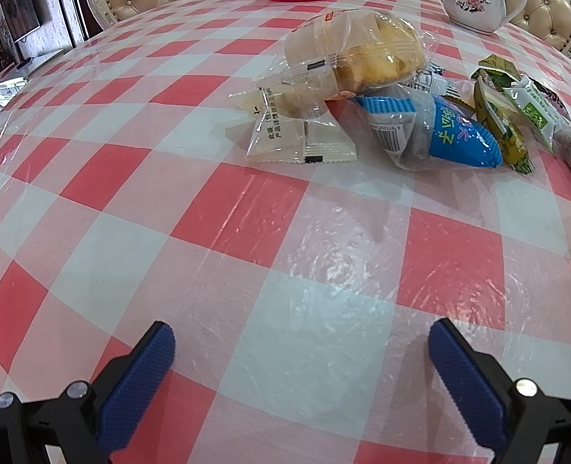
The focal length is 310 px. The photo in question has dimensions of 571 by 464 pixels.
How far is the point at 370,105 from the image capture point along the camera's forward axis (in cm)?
15.3

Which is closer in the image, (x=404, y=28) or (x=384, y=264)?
(x=384, y=264)

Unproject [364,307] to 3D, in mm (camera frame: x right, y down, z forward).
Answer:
(32, 31, 119)

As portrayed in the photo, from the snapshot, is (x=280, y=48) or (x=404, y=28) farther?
(x=280, y=48)

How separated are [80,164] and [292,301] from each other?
0.193 meters

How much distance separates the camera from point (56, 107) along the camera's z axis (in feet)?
0.905

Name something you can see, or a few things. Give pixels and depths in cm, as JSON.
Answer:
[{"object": "blue packet", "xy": [443, 135], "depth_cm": 13.9}, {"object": "bread packet", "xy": [353, 51], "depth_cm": 13.8}]

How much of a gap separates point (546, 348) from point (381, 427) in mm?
89

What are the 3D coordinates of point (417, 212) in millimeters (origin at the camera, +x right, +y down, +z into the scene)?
(68, -10, 147)

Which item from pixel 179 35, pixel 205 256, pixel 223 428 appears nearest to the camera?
pixel 223 428

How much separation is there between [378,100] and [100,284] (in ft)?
0.565

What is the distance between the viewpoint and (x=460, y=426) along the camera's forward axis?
85mm

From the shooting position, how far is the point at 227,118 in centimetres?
20.7

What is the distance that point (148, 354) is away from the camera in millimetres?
89

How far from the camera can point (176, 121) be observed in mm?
211

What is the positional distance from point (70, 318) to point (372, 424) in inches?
5.65

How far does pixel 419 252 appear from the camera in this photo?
0.438 feet

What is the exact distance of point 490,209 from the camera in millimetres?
146
